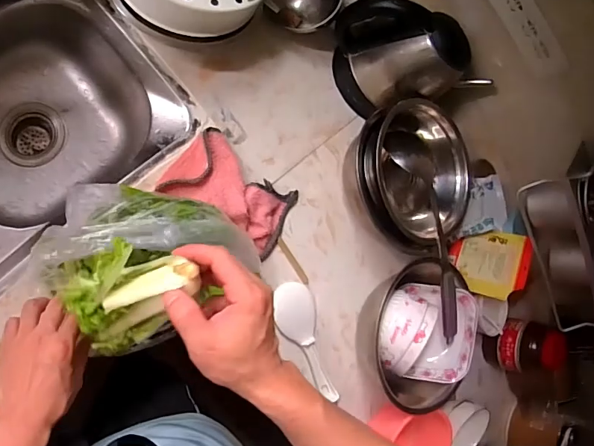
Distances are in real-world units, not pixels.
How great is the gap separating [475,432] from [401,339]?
291mm

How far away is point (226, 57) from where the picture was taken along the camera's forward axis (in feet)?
2.203

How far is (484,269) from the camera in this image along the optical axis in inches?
28.73

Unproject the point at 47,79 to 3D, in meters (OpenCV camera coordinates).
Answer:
(-0.391, -0.254, 0.653)

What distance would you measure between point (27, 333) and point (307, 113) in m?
0.503

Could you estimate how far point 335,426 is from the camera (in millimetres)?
355

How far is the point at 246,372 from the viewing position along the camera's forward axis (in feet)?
1.110

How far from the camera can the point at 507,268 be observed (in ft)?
2.301

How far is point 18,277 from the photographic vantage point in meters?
0.466

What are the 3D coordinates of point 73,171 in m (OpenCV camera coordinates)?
(-0.354, -0.093, 0.678)

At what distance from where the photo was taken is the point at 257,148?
2.118 ft

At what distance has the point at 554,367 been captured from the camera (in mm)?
730

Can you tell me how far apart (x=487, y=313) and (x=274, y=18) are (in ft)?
2.016

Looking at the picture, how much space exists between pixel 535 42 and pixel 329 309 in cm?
51.4

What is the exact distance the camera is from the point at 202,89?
636mm

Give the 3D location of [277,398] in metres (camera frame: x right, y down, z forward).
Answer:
(-0.012, 0.140, 0.351)
